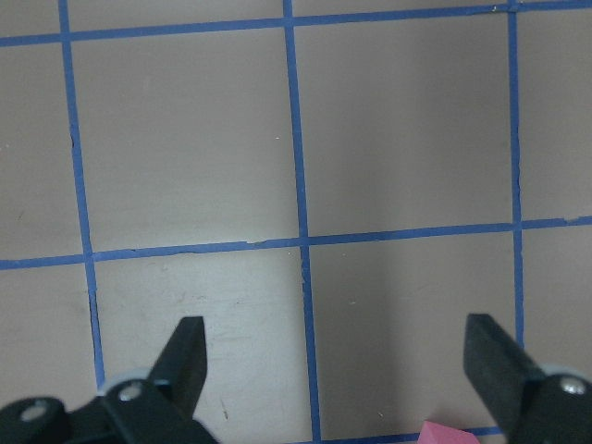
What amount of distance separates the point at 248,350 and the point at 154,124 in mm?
272

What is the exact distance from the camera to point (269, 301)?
0.488m

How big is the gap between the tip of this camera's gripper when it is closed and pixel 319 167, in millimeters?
333

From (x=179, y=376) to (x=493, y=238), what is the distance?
0.447 m

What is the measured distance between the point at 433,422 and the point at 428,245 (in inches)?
8.16

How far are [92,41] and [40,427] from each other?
0.476m

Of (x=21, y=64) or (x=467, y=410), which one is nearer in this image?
(x=21, y=64)

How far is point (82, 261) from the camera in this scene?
48.1cm

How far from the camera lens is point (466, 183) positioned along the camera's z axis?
1.582 ft

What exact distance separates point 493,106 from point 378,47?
0.467ft

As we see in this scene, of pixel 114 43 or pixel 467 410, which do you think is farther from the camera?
pixel 467 410

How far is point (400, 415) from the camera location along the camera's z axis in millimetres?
501

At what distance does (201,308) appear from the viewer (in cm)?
48.8

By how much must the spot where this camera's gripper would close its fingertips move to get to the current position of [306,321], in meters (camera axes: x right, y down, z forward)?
(-0.008, 0.076, 0.332)

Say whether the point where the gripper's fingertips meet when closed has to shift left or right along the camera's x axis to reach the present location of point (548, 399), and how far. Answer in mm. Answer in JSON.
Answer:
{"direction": "right", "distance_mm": 42}

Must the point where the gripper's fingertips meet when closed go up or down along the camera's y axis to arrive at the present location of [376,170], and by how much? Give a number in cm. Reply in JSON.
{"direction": "up", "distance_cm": 9.3}

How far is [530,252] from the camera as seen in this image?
1.605ft

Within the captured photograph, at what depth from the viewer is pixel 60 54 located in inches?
18.24

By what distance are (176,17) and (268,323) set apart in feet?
1.146

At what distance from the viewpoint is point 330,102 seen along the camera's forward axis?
0.473 meters

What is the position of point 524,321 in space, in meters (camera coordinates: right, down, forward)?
(0.253, 0.116, 0.495)

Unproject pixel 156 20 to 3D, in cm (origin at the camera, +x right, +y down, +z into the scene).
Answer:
(-15.7, -21.4, 46.2)

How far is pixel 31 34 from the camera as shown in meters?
0.461

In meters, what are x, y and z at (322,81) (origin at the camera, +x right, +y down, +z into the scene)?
(0.020, -0.151, 0.471)
